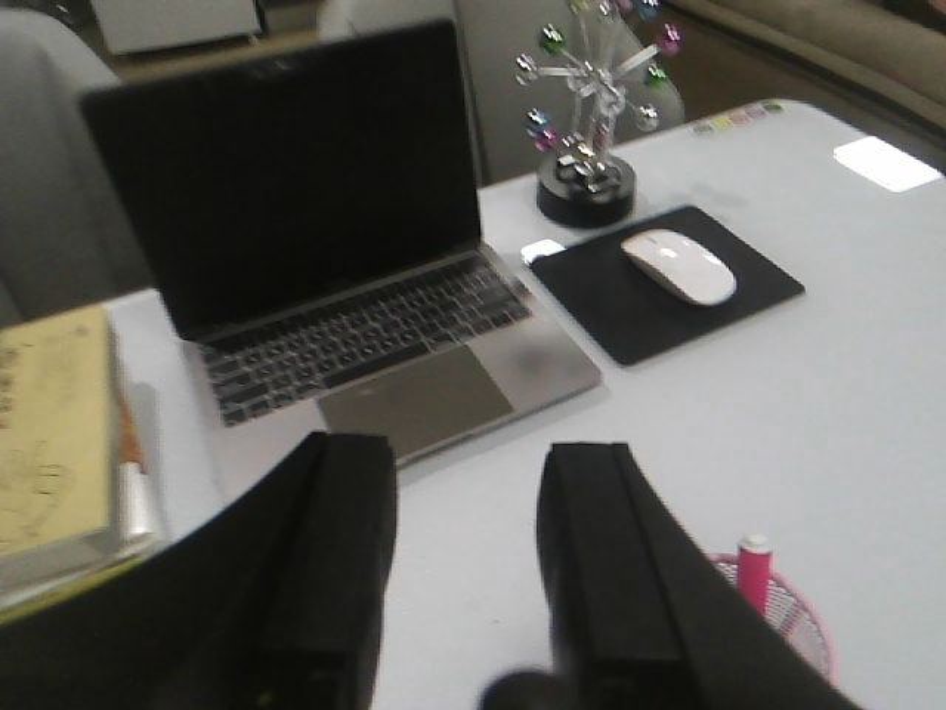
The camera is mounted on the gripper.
How far is the mouse from me, looking through this camera?
[A] 0.446 m
[B] 0.672 m
[C] 0.296 m
[B]
Let me know the length of the mouse.
[A] 0.110 m
[B] 0.215 m
[A]
Give me the depth of the laptop located at (297, 185).
[A] 0.384 m
[B] 0.972 m
[C] 0.611 m
[C]
What's the 3D distance the laptop located at (297, 185) to the mouse located at (677, 262)?
[A] 0.207 m
[B] 0.347 m
[B]
